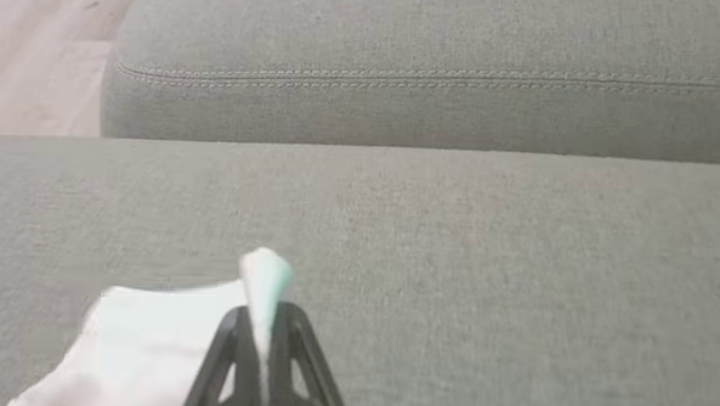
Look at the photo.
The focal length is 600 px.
The camera sees the spot at pixel [645, 220] at a depth of 274 millimetres.
The camera sees the spot at pixel [185, 135] at a depth of 448 millimetres.
The camera sees the spot at pixel [72, 120] at a depth of 971 millimetres.
The camera sees the spot at pixel [584, 134] at a depth of 425 millimetres.
